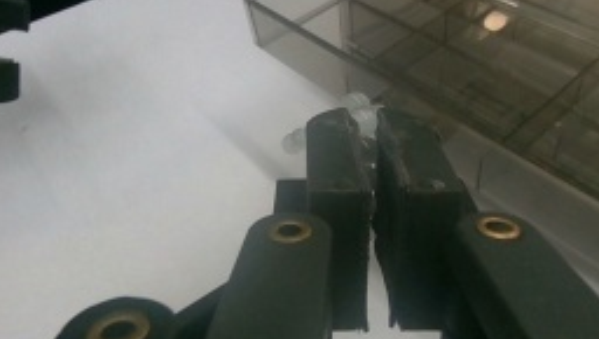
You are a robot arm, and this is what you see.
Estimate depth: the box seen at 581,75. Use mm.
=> 200 mm
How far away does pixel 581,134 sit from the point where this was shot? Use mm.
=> 221 mm
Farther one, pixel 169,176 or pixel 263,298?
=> pixel 169,176
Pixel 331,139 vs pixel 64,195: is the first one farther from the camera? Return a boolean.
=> false
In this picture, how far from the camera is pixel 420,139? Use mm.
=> 95 mm
